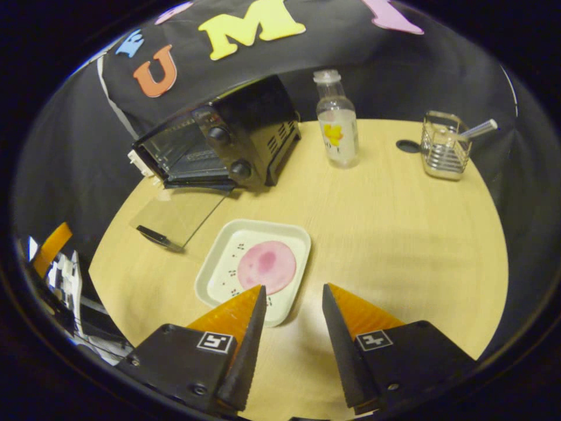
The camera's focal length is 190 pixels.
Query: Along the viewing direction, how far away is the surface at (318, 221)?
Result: 0.250m
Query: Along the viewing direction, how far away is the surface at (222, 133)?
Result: 0.223m
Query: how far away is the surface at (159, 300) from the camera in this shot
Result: 0.247m
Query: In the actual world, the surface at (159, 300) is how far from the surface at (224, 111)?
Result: 0.364m
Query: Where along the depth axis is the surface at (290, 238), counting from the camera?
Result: 0.245m
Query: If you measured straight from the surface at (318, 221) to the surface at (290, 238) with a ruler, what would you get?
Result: 0.046m
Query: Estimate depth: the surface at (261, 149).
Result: 0.280m
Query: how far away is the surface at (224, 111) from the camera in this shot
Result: 0.203m
